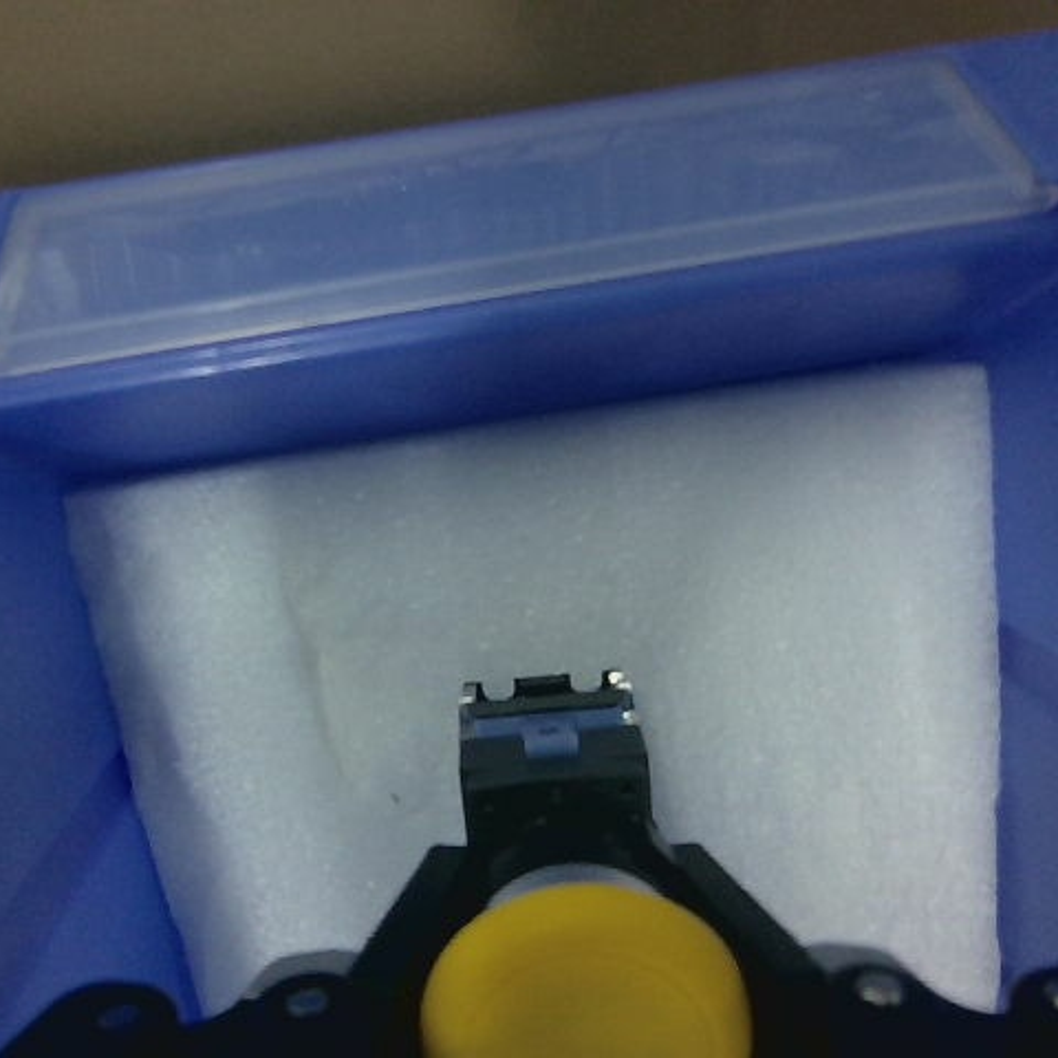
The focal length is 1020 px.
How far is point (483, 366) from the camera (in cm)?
16.1
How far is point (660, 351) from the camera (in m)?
0.166
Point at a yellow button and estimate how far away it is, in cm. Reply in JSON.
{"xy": [585, 995], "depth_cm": 10.6}
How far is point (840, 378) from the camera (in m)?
0.187
